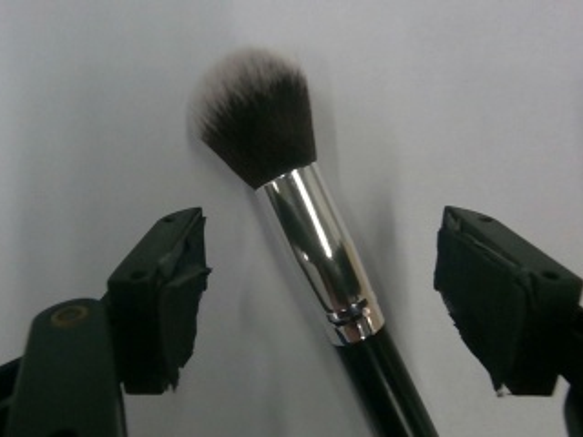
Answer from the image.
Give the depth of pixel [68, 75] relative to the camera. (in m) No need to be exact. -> 0.12 m.
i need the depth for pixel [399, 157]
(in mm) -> 129 mm.
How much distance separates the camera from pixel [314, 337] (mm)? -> 125 mm.
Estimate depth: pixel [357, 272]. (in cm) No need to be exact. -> 11 cm.
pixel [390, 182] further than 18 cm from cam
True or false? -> False.
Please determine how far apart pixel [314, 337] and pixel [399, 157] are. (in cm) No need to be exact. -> 6 cm.
